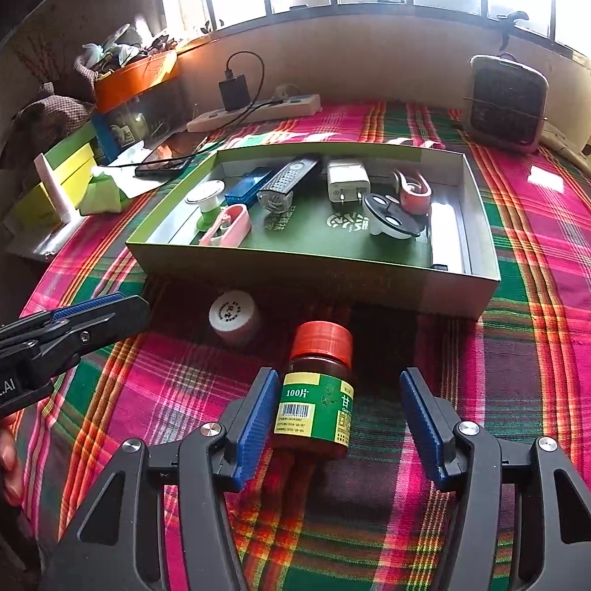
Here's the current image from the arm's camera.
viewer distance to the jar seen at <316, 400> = 98 millimetres.
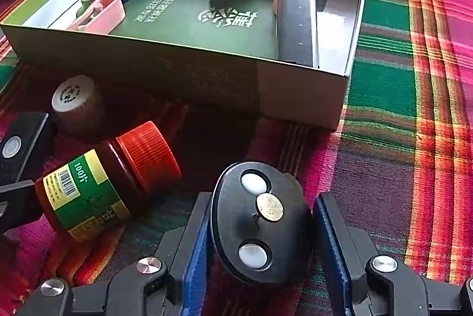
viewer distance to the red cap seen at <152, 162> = 120 millimetres.
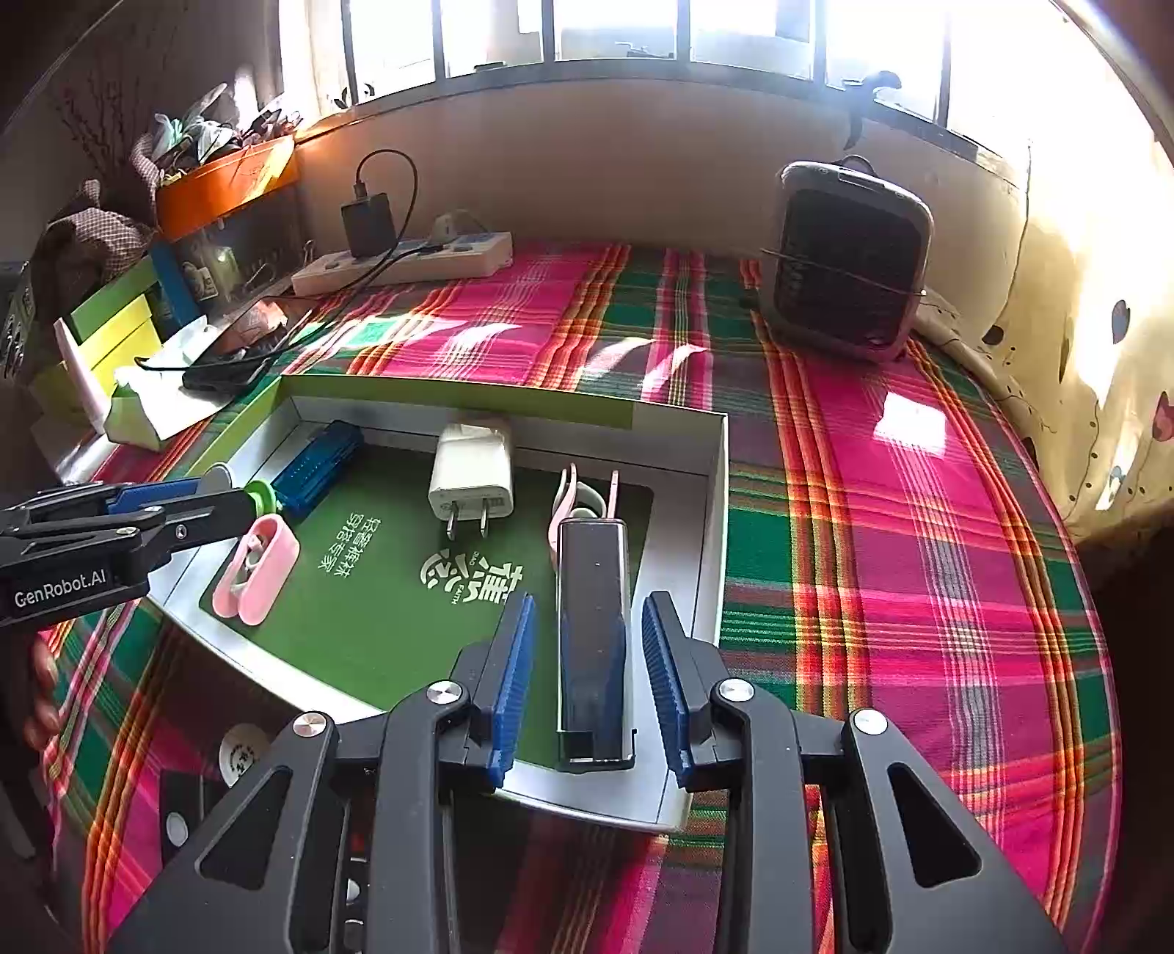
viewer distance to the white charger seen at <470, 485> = 169 millimetres.
